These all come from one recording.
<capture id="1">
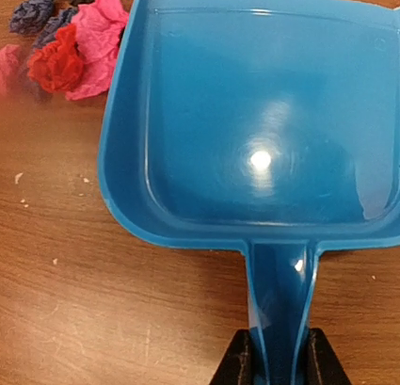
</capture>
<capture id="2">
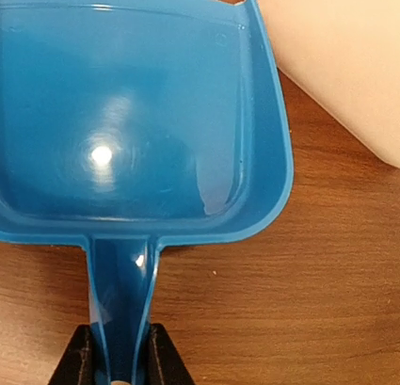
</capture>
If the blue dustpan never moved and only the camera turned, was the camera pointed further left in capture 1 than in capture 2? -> yes
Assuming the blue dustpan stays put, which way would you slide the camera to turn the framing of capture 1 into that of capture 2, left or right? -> right
